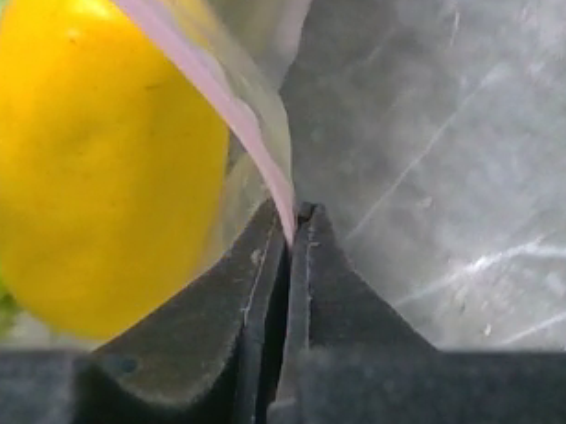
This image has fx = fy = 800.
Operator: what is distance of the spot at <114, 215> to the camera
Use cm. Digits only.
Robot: 16.9
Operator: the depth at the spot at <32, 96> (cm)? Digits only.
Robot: 15.9
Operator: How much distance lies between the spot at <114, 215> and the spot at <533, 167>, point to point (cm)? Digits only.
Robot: 20.0
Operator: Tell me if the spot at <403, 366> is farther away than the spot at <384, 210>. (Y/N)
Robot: N
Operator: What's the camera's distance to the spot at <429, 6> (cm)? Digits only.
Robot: 34.6
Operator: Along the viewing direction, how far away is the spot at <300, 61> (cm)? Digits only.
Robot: 35.9
